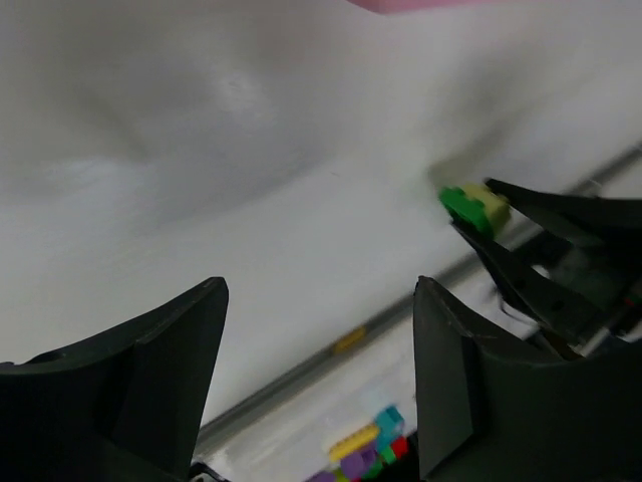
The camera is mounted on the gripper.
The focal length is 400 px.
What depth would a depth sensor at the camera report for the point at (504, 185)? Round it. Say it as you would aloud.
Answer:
eleven inches
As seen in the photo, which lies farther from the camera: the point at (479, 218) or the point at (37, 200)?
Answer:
the point at (479, 218)
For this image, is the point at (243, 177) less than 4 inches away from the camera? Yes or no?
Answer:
no
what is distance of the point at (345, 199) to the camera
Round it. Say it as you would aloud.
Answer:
ten inches
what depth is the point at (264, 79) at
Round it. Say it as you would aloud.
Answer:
seven inches
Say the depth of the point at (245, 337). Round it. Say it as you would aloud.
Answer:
eleven inches
